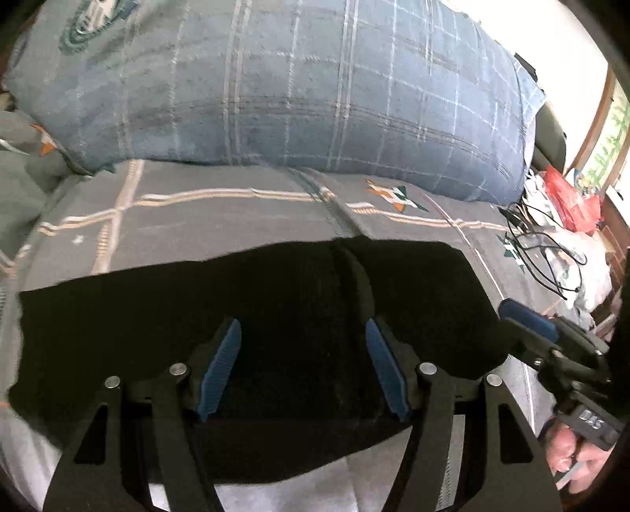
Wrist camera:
depth from camera for the grey bedsheet at 220,220
Tell me briefly. 8.7 inches or so.
Of the large blue plaid pillow at 315,91 and the surface at 165,258, which sits deeper in the scene? Answer in a sentence. The farther one is the large blue plaid pillow at 315,91.
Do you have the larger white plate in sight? No
